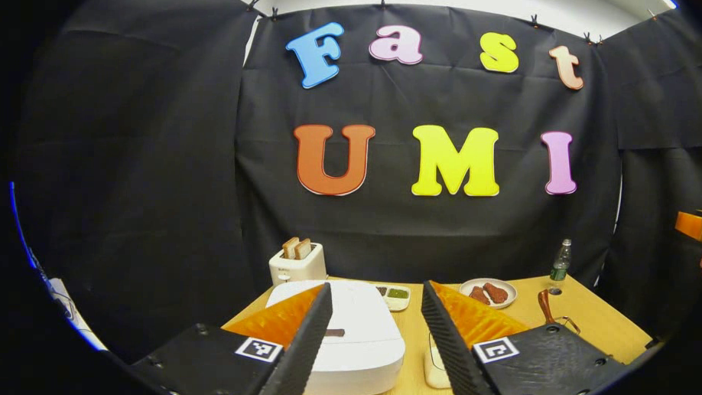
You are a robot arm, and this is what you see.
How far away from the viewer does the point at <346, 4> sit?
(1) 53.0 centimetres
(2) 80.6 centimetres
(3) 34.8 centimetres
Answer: (2)
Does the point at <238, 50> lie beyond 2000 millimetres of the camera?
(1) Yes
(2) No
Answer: (2)
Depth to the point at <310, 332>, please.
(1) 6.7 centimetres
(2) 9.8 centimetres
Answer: (2)
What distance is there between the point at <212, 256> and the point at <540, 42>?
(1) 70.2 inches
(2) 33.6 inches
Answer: (1)
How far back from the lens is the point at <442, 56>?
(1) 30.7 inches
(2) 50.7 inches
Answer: (1)
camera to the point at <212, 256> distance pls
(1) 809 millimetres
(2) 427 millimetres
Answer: (1)
